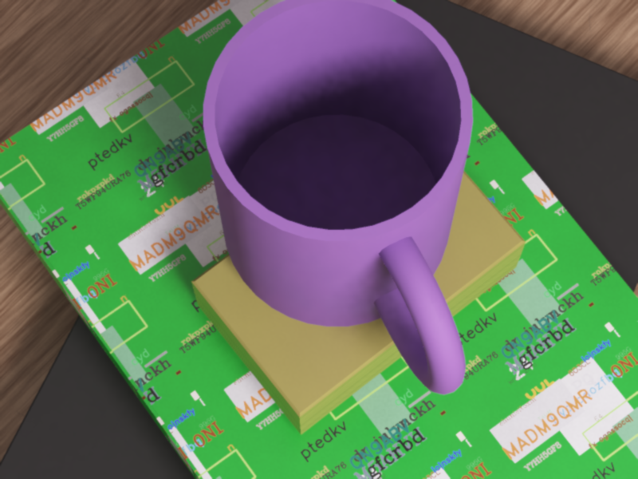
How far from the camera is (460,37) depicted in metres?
0.597

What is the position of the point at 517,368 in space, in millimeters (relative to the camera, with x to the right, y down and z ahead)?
(62, 40, 532)

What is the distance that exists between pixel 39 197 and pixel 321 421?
118mm

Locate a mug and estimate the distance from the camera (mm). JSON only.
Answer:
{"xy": [344, 160], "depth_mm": 519}

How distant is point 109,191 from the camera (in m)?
0.550

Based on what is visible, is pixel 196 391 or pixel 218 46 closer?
pixel 196 391

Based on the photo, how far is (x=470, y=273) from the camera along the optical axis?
1.679 ft

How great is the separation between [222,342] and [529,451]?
0.102 meters

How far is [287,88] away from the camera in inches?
19.47

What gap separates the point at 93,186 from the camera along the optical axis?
0.551 m

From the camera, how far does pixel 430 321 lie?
433mm

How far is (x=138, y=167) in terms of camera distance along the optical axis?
21.77 inches

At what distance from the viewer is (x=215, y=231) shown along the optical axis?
0.546 meters

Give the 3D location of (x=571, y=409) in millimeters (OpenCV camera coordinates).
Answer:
(79, 53, 528)

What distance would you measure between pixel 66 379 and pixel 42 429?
0.018 meters

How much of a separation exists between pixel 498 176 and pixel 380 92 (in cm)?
7.0

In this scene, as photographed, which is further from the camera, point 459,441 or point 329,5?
point 459,441

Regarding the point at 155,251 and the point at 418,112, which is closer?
the point at 418,112
